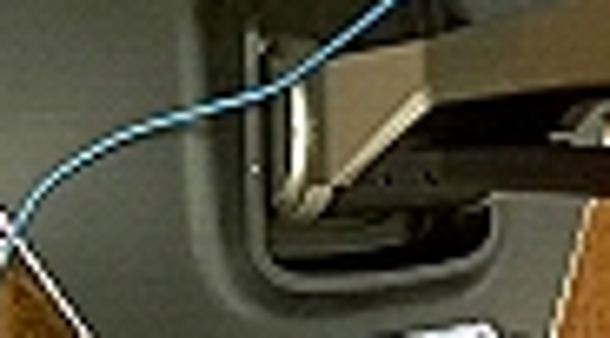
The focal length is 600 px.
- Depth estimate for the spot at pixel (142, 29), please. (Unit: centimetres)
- 40.4 centimetres from the camera.
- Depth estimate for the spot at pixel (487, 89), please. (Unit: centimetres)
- 24.9 centimetres from the camera.
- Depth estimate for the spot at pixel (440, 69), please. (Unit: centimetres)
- 27.4 centimetres from the camera.
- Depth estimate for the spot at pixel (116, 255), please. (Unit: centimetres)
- 38.2 centimetres from the camera.
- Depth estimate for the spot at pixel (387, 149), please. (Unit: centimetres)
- 31.8 centimetres from the camera.
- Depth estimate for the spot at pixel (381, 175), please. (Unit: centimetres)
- 32.4 centimetres from the camera.
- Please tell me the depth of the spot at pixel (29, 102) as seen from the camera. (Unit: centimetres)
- Estimated at 37.4 centimetres.
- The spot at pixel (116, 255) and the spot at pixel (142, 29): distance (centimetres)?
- 15.0 centimetres
